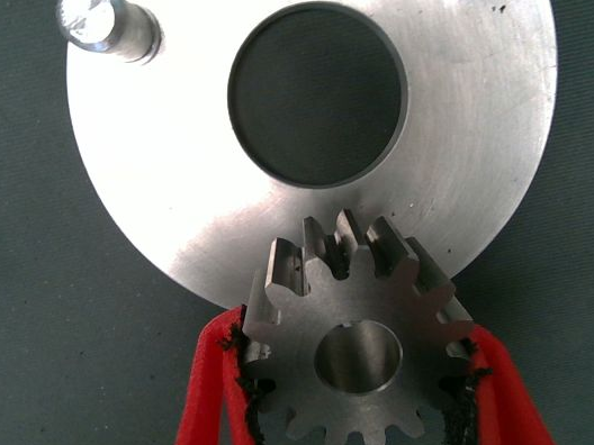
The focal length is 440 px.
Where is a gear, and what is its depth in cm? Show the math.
Location: (338, 289)
Opposite edges: (247, 308), (466, 361)
Size in the image = sqrt((466 - 247)^2 + (361 - 308)^2) = 225 px
True size: about 4.1 cm
Depth = focal length * true size / size in the image = 440 * 4.1 / 225 = 8.0 cm
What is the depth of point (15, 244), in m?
0.132
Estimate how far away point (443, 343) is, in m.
0.078
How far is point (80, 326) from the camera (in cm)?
14.0
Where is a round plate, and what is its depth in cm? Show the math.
Location: (203, 212)
Opposite edges: (73, 126), (549, 126)
Size in the image = 549 - 73 = 476 px
True size: about 13.4 cm
Depth = focal length * true size / size in the image = 440 * 13.4 / 476 = 12.4 cm
